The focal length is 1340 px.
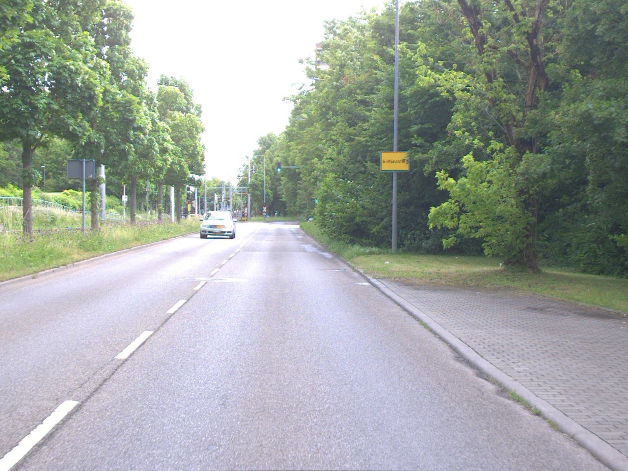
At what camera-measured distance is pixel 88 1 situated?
36.1m

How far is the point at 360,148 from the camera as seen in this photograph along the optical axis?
1869 inches

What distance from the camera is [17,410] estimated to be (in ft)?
33.1

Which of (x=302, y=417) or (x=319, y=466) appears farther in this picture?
(x=302, y=417)

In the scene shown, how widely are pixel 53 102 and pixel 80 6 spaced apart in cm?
286

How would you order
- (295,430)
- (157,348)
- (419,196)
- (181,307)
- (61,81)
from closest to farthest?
1. (295,430)
2. (157,348)
3. (181,307)
4. (61,81)
5. (419,196)

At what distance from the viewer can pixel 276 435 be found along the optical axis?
9.16 meters

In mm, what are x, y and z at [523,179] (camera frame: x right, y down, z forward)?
(4315, -1145, 27776)

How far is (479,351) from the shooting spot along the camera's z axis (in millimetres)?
14729

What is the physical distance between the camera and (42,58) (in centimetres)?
3470

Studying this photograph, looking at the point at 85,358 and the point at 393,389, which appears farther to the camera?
the point at 85,358

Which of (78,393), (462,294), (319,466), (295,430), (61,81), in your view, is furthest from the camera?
(61,81)

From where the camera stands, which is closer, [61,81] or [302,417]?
[302,417]

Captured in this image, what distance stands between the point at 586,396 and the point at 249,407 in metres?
2.93

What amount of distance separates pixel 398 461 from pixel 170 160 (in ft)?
178

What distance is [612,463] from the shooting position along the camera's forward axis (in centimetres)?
827

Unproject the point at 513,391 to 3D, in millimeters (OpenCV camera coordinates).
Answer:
(1760, 1363, 11857)

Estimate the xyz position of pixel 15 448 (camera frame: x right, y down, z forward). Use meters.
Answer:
(-1.90, 1.34, 8.53)

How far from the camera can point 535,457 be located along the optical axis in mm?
8606

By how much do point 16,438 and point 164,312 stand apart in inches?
433

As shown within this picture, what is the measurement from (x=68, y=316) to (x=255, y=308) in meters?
3.45

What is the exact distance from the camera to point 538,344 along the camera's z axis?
1572 centimetres

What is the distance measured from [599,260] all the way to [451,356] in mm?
18095
